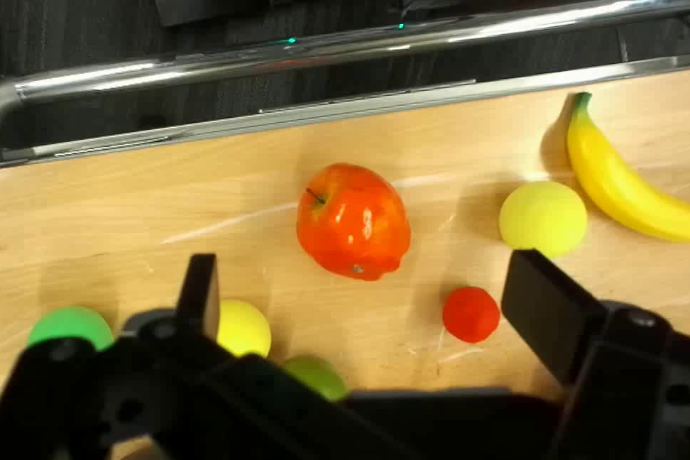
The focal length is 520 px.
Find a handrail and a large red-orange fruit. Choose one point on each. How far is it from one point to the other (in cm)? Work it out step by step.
Handrail: at (285, 57), depth ≈ 40.6 cm
Large red-orange fruit: at (353, 222), depth ≈ 33.9 cm
Offset in the image plane ≈ 14.1 cm
Depth offset = 40.6 - 33.9 = 6.7 cm
Straight-line distance = √(offset in the image plane² + depth offset²) = √(14.1² + 6.7²) = 15.6 cm
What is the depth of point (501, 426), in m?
0.09
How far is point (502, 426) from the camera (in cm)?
8.7
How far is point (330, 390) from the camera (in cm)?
39.4
